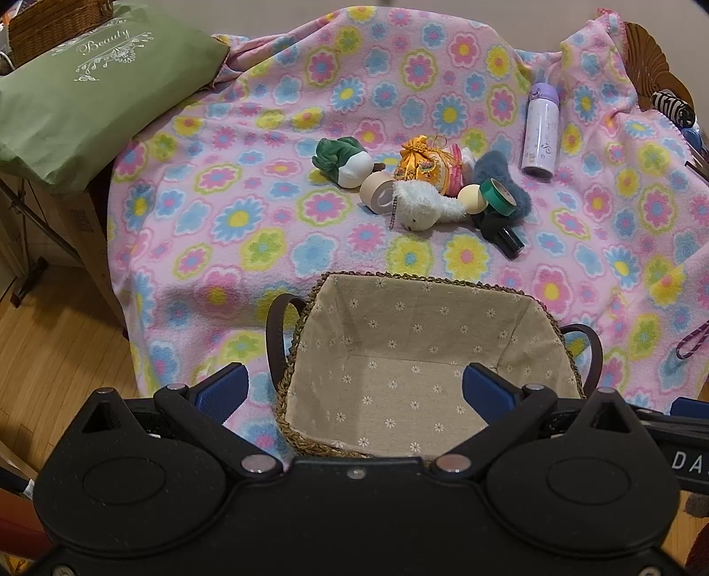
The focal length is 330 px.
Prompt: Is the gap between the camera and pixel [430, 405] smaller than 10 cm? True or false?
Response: false

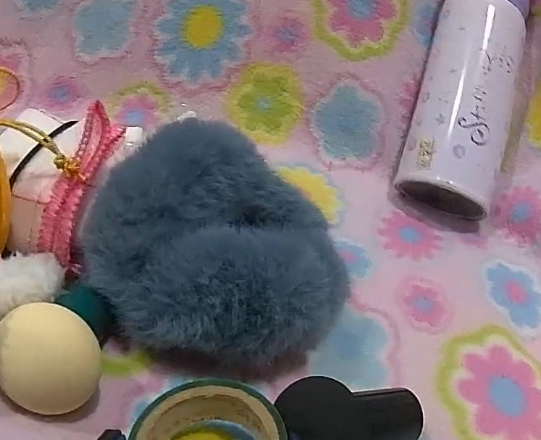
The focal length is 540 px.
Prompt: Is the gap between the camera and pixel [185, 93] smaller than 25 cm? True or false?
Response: false

